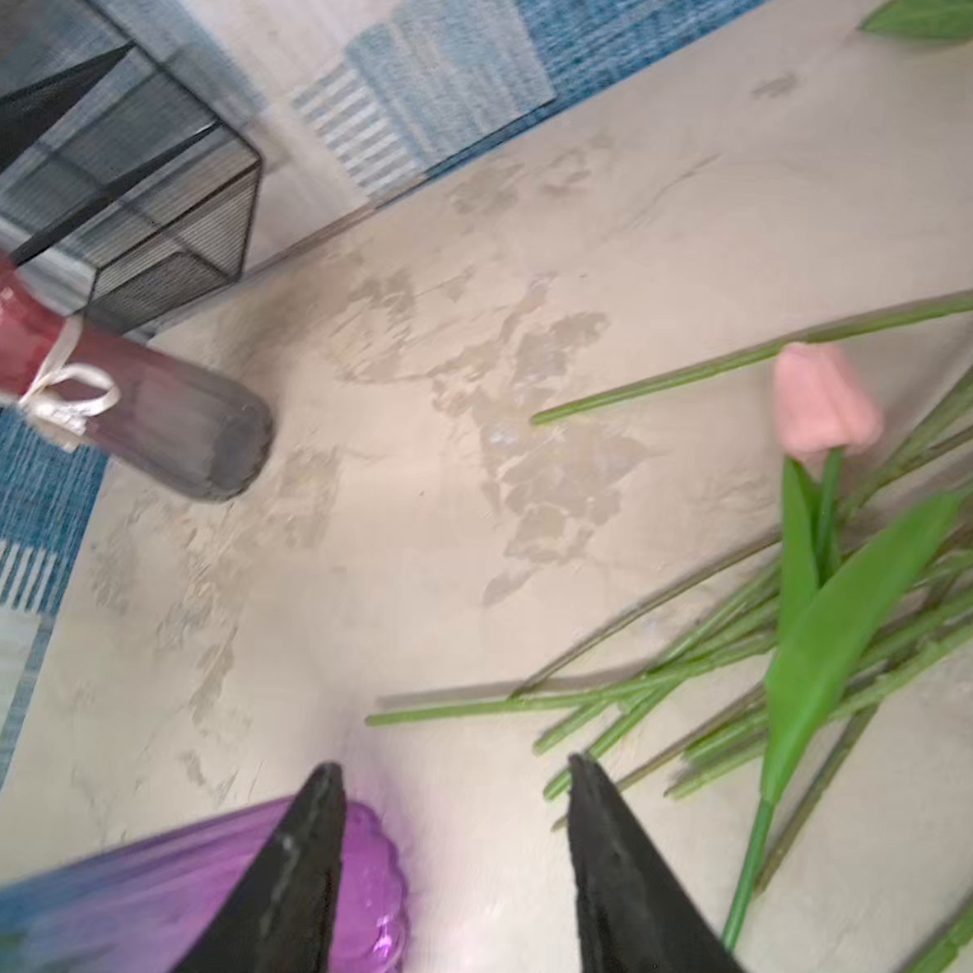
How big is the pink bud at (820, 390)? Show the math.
Physical size ≈ 3.9 cm
Opposite edges: (807, 343), (836, 447)
Apparent size = √((836 − 807)² + (447 − 343)²) = 108 px
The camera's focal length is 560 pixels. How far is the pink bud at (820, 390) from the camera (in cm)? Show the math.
Distance = focal length × physical size / apparent size = 560 × 3.9 / 108 = 20.2 cm
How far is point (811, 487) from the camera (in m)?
0.211
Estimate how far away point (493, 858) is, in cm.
26.0
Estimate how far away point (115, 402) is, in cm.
38.8
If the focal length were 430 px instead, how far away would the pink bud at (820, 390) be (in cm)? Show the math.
Distance = focal length × physical size / apparent size = 430 × 3.9 / 108 = 15.5 cm
